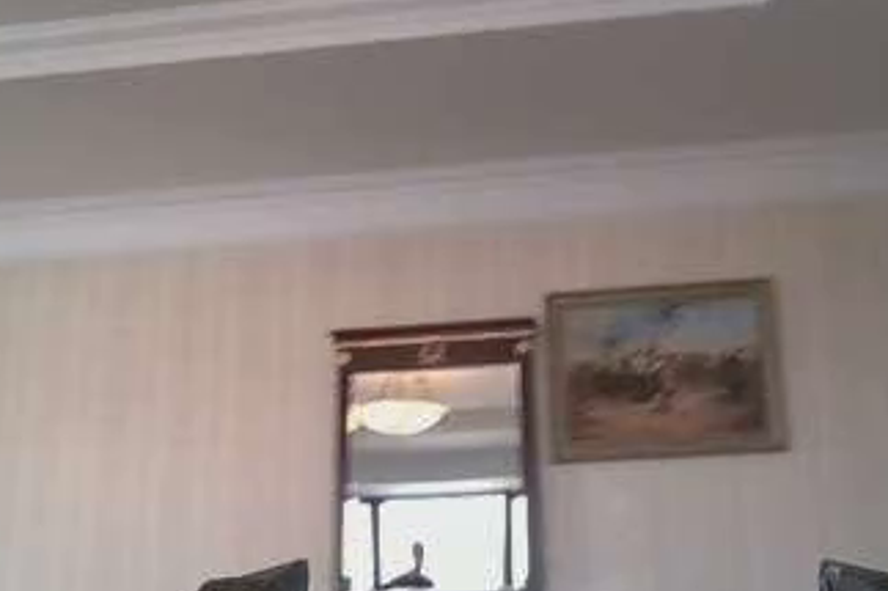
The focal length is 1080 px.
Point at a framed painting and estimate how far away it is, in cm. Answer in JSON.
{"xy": [666, 369], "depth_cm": 367.6}
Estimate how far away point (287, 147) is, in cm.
370.7
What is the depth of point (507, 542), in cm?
357.8
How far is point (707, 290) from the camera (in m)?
3.73
